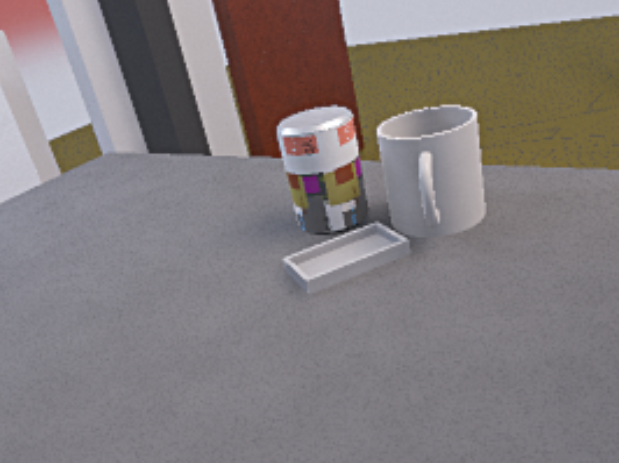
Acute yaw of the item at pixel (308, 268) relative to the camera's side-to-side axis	24°
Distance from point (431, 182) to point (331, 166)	0.11 m
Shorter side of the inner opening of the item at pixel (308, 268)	0.05 m
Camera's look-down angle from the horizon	24°
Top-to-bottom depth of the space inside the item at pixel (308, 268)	0.01 m
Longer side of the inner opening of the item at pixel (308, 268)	0.09 m
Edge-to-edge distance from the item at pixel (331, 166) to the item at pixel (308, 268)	0.03 m
